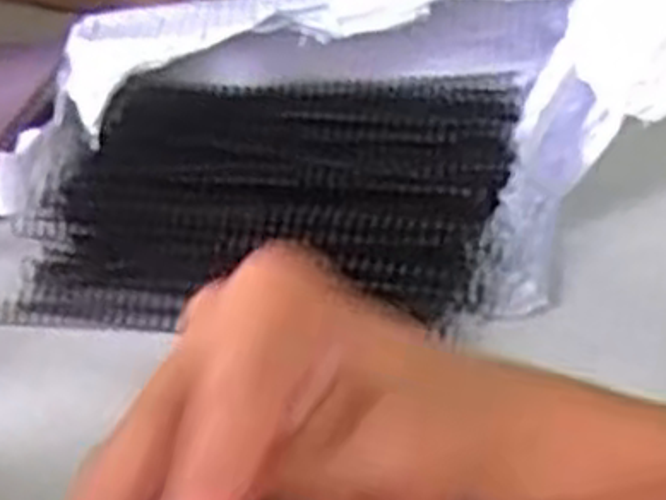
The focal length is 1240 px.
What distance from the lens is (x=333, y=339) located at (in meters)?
0.280

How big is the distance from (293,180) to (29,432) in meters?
0.178

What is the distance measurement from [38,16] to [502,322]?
18.94 inches

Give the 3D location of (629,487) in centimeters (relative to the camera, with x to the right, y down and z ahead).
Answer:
(7.5, 6.0, 32.9)

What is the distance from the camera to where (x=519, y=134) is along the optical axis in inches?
25.05

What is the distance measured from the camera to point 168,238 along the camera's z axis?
604mm

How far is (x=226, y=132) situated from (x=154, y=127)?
4.3cm

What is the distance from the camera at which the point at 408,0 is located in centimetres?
56.6

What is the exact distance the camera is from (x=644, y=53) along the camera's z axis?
588 mm

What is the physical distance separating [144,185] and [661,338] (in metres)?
0.258

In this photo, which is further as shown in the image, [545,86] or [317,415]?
[545,86]

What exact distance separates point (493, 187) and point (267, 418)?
367 mm

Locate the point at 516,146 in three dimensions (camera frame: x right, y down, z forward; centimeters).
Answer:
(9.3, -5.3, 63.7)

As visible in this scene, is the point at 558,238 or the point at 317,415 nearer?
the point at 317,415

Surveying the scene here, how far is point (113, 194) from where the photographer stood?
620mm

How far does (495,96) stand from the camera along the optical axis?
671 millimetres

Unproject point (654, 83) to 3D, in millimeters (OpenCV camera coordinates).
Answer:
(152, -79, 593)

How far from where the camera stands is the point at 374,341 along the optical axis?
28.9 centimetres

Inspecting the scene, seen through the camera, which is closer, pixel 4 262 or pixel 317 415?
pixel 317 415

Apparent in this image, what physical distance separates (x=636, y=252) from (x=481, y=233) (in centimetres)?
8.9

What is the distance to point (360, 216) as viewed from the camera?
59.2 cm
